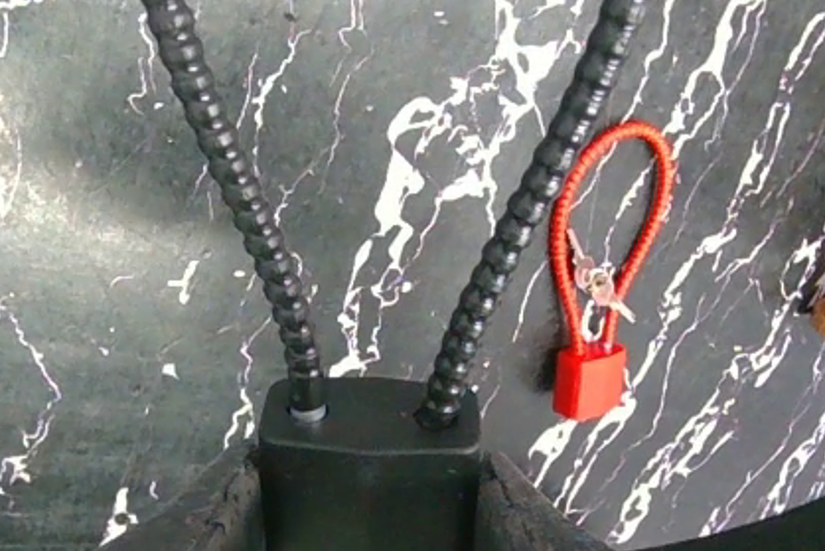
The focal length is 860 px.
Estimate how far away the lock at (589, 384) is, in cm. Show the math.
Actual span ≈ 3.6 cm
Endpoints: (586, 418), (593, 342)
Span in the image = √((593 - 586)² + (418 - 342)²) = 76 px
Depth = focal length × actual span / span in the image = 860 × 3.6 / 76 = 40.7 cm
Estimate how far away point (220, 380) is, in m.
0.320
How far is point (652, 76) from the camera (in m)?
0.350
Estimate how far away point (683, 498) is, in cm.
54.3
